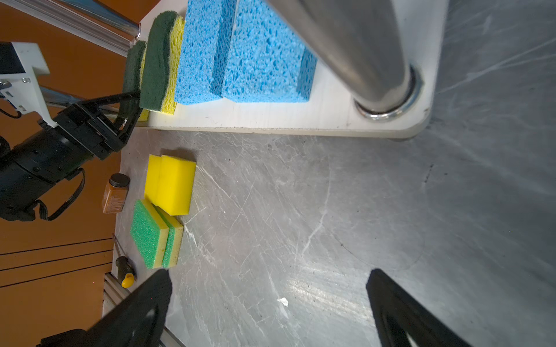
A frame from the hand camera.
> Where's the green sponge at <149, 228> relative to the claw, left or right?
left
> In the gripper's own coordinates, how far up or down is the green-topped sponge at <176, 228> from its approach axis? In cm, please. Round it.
down: 15 centimeters
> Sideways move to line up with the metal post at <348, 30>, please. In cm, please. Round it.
right: 2 centimeters
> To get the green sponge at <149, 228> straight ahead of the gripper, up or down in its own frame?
down
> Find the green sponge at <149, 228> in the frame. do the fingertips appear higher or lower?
lower
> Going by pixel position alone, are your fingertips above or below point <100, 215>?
below
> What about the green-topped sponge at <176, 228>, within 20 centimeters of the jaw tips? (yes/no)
no
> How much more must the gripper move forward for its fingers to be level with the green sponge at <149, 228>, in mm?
188 millimeters
